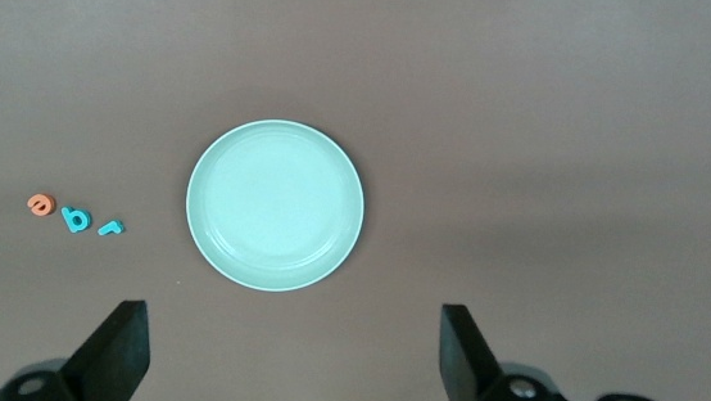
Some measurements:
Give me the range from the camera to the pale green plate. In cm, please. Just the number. 57.2
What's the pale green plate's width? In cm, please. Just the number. 19.7
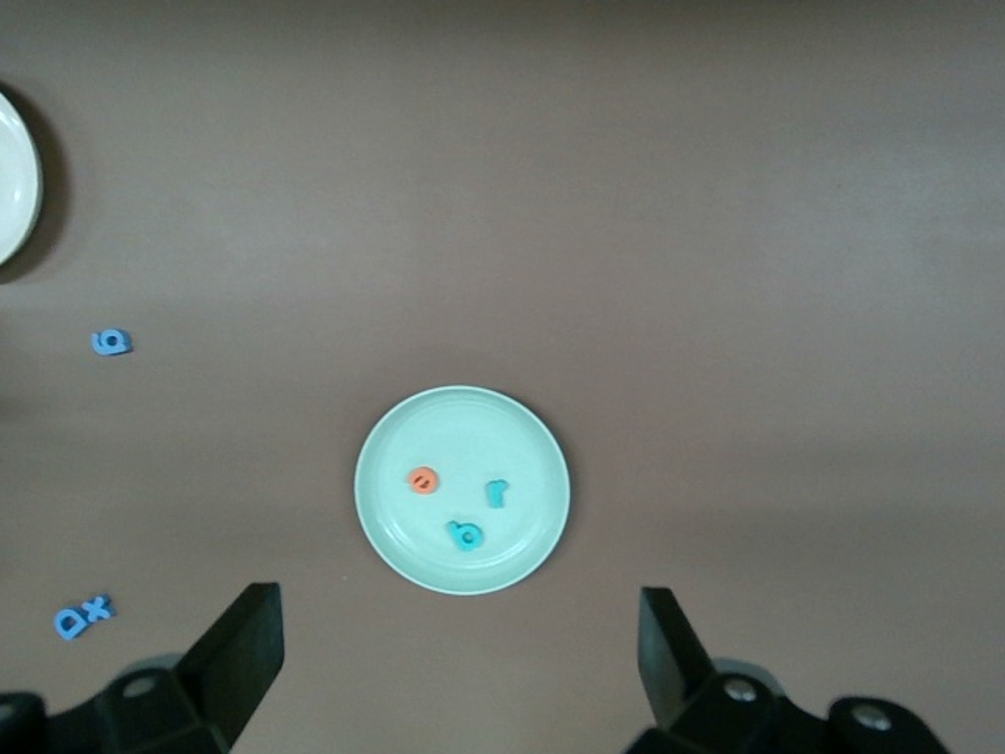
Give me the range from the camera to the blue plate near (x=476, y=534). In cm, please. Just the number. 57.6
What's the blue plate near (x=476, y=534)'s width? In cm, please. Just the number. 19.8
